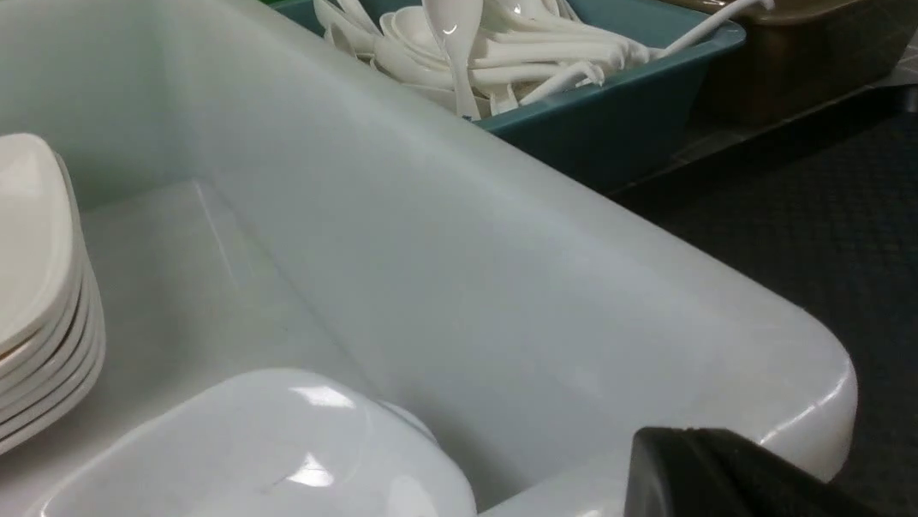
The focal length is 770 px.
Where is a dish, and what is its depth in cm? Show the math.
Position in the image: (252, 485)
Opposite edges: (74, 473), (462, 473)
Apparent span = 462 - 74 = 388 px
Real span ~ 13.2 cm
Distance from the camera = focal length * real span / apparent span = 770 * 13.2 / 388 = 26.2 cm
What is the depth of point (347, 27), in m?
0.60
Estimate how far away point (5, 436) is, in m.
0.34
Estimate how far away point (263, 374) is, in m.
0.29
